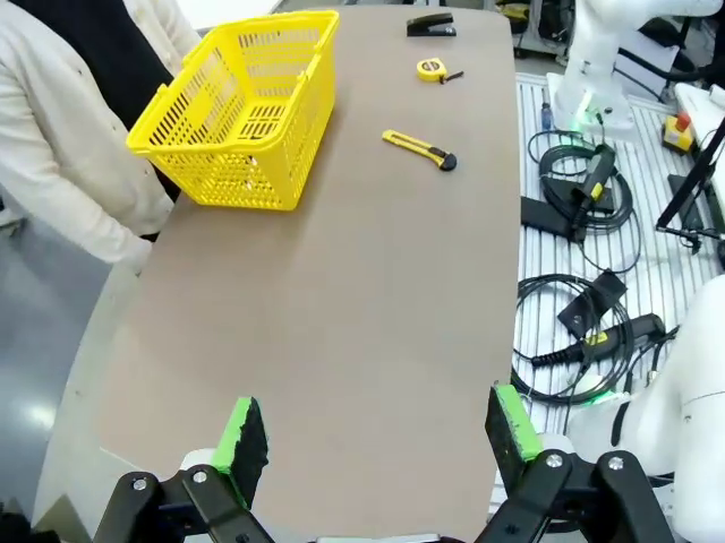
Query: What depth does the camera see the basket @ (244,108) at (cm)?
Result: Looks like 77.3 cm.
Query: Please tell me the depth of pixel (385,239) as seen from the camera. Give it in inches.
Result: I'd say 23.8 in.
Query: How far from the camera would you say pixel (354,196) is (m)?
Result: 0.649 m or so.
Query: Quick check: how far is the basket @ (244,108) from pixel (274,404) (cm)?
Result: About 59.1 cm.
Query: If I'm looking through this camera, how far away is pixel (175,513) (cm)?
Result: 8.3 cm.
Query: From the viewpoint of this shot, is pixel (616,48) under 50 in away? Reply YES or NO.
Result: YES.
